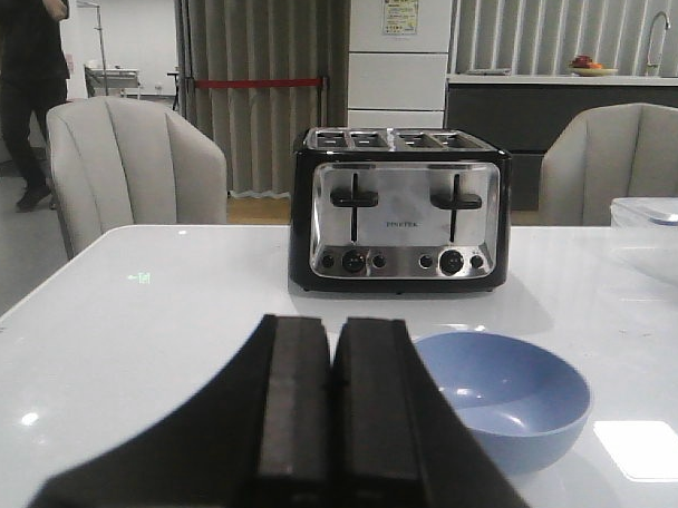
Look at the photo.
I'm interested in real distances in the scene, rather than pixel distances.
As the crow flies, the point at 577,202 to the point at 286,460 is 1763 millimeters.
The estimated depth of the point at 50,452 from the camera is 393 millimeters.
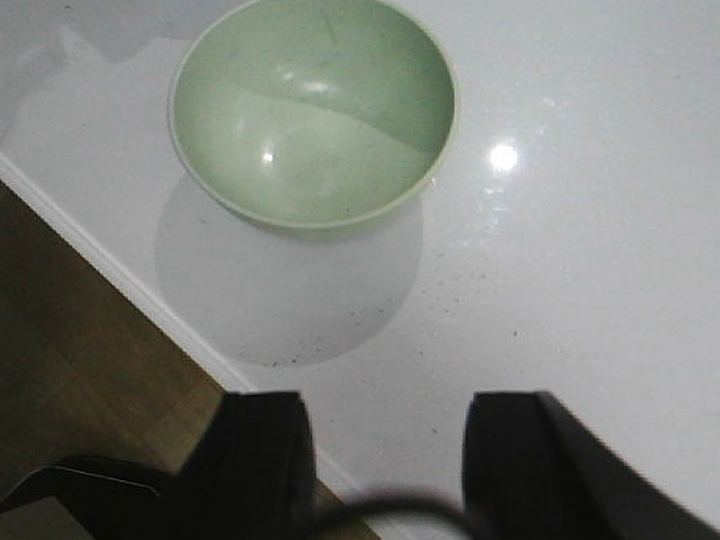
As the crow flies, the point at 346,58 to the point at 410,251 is 107 millimeters.
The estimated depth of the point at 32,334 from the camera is 1152 millimeters.
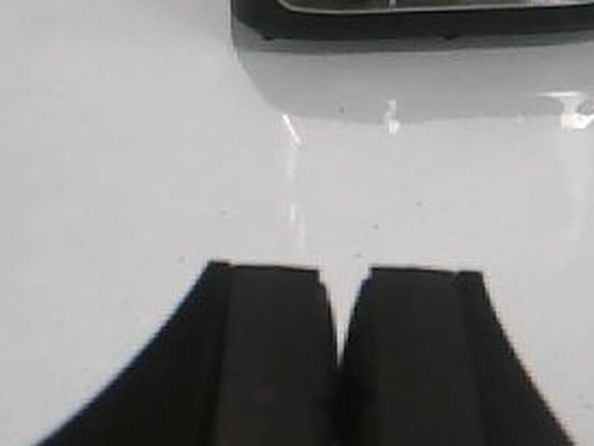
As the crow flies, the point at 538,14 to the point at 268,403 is 561 millimeters.
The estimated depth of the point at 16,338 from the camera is 419 millimeters.
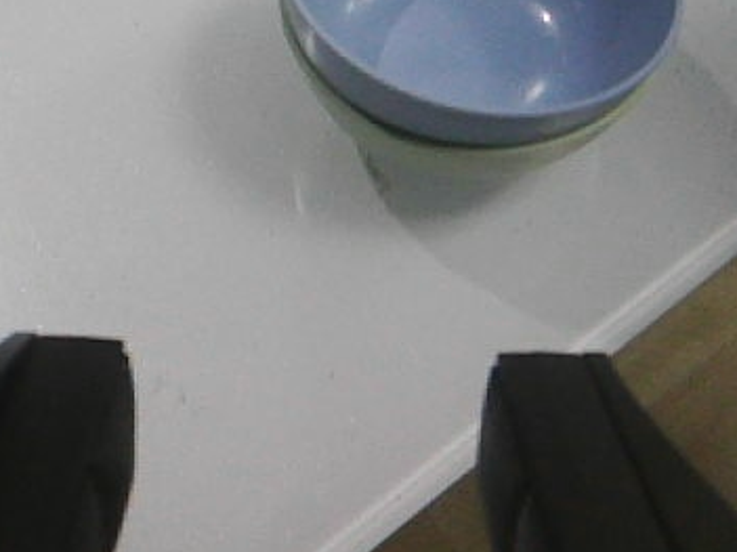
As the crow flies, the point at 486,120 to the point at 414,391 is 97 millimeters.
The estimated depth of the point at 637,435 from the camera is 100 millimeters.
